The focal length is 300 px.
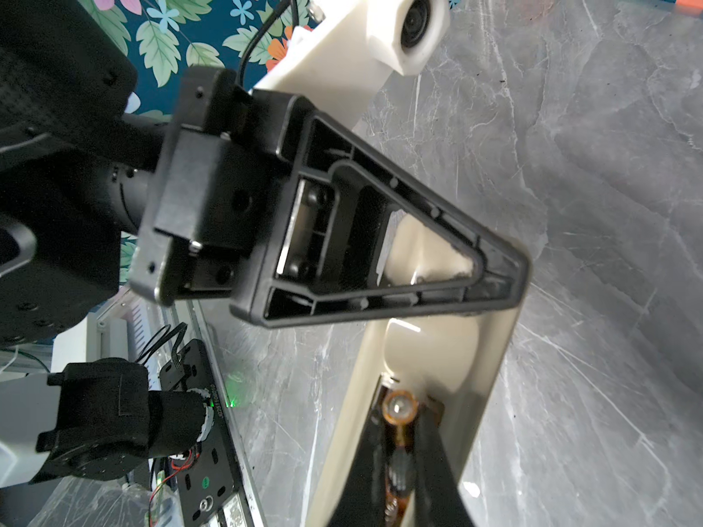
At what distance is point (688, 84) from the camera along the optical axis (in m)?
0.258

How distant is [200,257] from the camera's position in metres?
0.093

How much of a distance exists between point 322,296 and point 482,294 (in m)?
0.048

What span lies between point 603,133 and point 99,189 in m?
0.422

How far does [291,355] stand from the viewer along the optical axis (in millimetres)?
384

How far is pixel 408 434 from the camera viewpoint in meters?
0.084

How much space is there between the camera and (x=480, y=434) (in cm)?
25.3

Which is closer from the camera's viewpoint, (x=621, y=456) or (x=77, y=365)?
(x=621, y=456)

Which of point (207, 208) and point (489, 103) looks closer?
point (207, 208)

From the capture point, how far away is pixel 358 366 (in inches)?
4.38

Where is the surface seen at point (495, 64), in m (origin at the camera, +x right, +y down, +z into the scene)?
(0.208, -0.271, 0.392)

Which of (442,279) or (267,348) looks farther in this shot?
(267,348)

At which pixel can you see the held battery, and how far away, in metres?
(398, 407), 0.086 metres

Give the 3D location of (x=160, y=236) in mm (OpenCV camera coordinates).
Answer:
(-50, -7, 87)

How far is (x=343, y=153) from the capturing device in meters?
0.094

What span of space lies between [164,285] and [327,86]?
8.8cm

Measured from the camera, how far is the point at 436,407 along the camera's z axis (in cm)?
9.4

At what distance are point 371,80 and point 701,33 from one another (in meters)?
0.445
